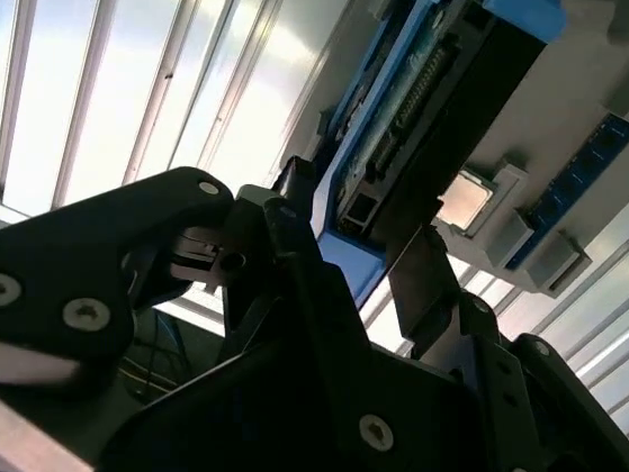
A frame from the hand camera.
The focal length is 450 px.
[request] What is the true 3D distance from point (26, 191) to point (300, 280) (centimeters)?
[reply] ~29.8 centimetres.
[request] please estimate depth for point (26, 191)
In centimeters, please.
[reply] ~31.1 centimetres.
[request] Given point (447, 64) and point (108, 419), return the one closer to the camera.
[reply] Point (108, 419).
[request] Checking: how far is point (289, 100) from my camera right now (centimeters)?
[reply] ~26.5 centimetres.
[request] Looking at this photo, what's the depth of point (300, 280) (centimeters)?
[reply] ~9.0 centimetres.
